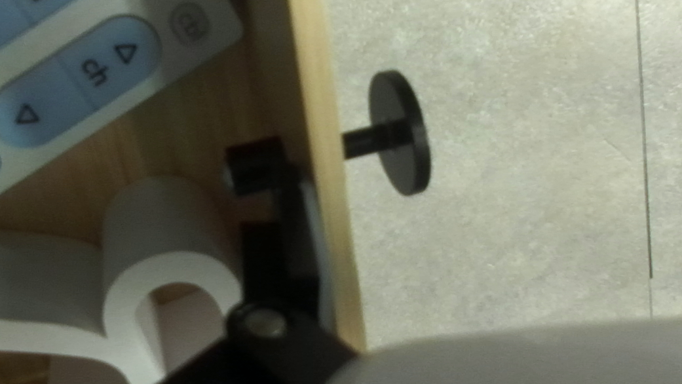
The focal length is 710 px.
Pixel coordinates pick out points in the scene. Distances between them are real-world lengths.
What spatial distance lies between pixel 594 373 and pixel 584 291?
1.021 feet

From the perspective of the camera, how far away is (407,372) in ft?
0.262

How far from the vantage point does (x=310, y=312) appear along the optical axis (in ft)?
0.367

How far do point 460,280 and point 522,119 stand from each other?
84 millimetres

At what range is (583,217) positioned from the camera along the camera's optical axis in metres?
0.351

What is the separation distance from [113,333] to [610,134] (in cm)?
24.5

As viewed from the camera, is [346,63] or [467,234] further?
[467,234]

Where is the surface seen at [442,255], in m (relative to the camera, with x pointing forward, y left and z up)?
(0.342, -0.047, -0.030)

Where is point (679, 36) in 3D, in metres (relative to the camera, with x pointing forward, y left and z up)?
(0.316, -0.141, 0.066)

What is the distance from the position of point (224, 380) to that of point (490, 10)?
0.734 feet

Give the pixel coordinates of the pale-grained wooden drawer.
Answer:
(300,11)

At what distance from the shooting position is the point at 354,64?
0.284 meters

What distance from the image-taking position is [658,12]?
308 mm

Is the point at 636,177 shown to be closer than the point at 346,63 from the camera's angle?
No

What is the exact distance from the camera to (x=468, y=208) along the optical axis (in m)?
0.332

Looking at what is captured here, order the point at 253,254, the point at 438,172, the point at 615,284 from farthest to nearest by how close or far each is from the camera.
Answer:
the point at 615,284 → the point at 438,172 → the point at 253,254

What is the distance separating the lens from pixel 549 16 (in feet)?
0.970

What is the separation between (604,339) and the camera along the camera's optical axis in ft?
0.282
